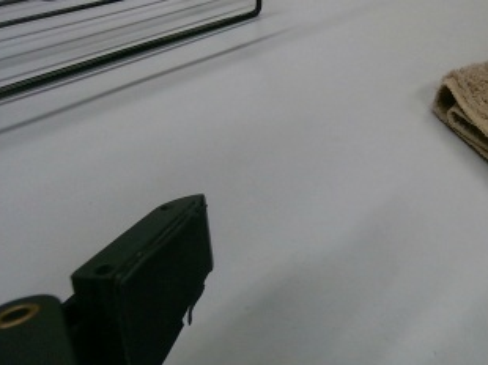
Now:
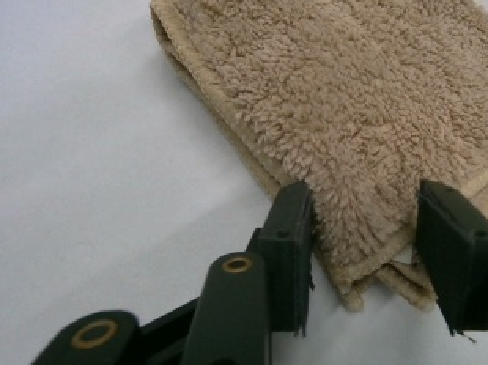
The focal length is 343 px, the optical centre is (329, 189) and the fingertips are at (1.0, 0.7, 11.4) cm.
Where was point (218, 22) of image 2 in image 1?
[476, 94]
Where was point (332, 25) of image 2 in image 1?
out of view
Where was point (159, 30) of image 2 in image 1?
[438, 98]
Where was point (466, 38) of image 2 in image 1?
out of view
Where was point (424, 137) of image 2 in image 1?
out of view
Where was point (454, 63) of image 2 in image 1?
out of view
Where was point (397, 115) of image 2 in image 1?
out of view
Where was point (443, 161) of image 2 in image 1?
out of view
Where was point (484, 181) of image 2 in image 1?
out of view
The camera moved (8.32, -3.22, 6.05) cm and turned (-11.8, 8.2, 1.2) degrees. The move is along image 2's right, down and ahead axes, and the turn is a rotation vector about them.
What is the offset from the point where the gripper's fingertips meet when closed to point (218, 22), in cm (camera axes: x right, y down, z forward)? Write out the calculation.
In image 1: (476, 94)
Lens distortion: small
With the camera's turn undone = (476, 94) rotated by (11.8, -8.2, -1.2) degrees = (427, 17)
Disparity in x = 427 − 218 = 209 px
Pixels from centre = 427 − 329 = 98 px
Depth = (focal length × move right − pixels from centre × move ahead) ÷ disparity = (343 × 8.32 − 98 × 6.05) ÷ 209 = (2853.76 − 592.9) ÷ 209 = 2260.86 ÷ 209 = 10.8 cm
Right of the camera = (x − centre x) × depth ÷ focal length = (218 − 329) × 10.8 ÷ 343 = -3.5 cm
Down from the camera = (y − centre y) × depth ÷ focal length = (22 − 189) × 10.8 ÷ 343 = -5.3 cm
From the fingertips = (right, down, depth) − fingertips = (-3.5, -5.3, 10.8) − (1.0, 0.7, 11.4) = (-4.5, -6.0, -0.6) cm
Is that point where the fingertips would close? no
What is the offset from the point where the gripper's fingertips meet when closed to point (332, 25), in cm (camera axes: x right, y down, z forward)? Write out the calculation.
In image 1: out of view, so can't triangulate
Depth ≈ 12.2 cm
Right of the camera = (x − centre x) × depth ÷ focal length = (332 − 329) × 12.2 ÷ 343 = 0.1 cm
Down from the camera = (y − centre y) × depth ÷ focal length = (25 − 189) × 12.2 ÷ 343 = -5.8 cm
From the fingertips = (right, down, depth) − fingertips = (0.1, -5.8, 12.2) − (1.0, 0.7, 11.4) = (-0.9, -6.5, 0.8) cm
Is that point where the fingertips would close? no
